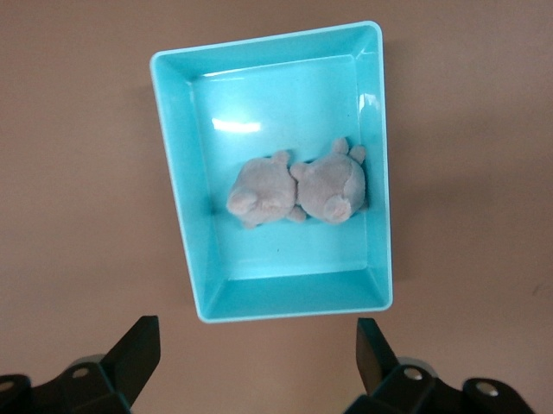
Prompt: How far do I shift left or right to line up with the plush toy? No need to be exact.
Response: 4 cm to the right.

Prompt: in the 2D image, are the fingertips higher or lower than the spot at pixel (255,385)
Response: Higher.

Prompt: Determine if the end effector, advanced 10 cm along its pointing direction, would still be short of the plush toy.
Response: Yes.

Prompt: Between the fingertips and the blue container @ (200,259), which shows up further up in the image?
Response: The blue container @ (200,259).

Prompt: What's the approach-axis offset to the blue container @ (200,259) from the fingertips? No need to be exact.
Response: Roughly 27 cm.

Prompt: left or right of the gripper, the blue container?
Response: Left.

